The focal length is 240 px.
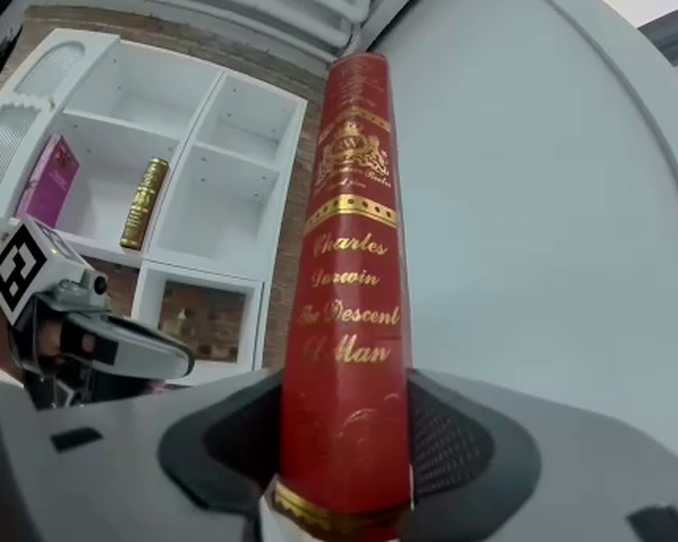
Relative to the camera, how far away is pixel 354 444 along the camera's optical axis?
77mm

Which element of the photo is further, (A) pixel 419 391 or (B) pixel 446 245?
(B) pixel 446 245

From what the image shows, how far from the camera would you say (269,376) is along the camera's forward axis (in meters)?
0.102

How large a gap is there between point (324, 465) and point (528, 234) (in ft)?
1.550

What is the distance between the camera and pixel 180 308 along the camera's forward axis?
2.403 feet

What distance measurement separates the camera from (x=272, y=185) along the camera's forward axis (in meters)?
0.718

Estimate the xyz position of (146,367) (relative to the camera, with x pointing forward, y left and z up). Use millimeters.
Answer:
(152, 148, -75)

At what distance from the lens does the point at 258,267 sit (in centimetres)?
59.7

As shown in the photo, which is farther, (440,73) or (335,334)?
(440,73)

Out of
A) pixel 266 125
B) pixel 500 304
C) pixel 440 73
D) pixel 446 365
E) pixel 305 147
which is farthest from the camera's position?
pixel 305 147

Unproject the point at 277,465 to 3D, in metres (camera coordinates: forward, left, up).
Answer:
(0.094, 0.030, -0.091)

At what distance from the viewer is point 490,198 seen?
1.437 ft

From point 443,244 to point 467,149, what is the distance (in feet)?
0.823

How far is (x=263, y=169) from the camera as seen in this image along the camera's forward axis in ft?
2.109

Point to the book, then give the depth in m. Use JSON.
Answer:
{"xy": [350, 302], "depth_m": 0.094}

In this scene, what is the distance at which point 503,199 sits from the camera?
41.2 cm

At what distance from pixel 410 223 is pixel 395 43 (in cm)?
107.1

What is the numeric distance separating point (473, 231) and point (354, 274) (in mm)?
477
